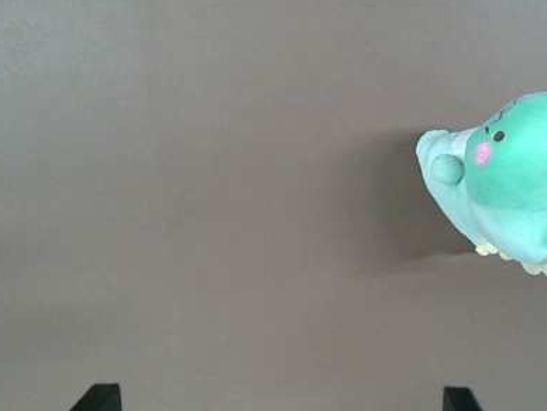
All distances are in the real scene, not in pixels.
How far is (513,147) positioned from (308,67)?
0.222 m

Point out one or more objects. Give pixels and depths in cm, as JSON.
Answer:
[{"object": "green plush dinosaur", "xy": [525, 180], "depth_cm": 35.7}]

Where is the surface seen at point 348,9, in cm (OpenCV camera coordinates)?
(7.1, -18.3, 50.3)

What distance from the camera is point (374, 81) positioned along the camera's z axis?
51.6 centimetres

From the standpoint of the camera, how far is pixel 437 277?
556mm

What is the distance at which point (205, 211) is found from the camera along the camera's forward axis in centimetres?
54.6

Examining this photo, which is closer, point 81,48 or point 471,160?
point 471,160

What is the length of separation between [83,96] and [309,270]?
10.76 inches

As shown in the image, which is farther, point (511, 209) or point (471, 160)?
point (471, 160)

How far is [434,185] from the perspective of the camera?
1.579ft

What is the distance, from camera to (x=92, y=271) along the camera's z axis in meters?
0.562

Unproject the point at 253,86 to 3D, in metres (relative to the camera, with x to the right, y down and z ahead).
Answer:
(-0.018, -0.112, 0.520)

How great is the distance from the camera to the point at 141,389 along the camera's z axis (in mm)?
588

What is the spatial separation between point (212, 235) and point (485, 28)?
33.3 centimetres

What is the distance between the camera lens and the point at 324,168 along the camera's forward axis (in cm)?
53.5

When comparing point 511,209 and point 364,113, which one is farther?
point 364,113

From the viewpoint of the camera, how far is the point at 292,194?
0.541 metres

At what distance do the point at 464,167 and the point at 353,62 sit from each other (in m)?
0.164
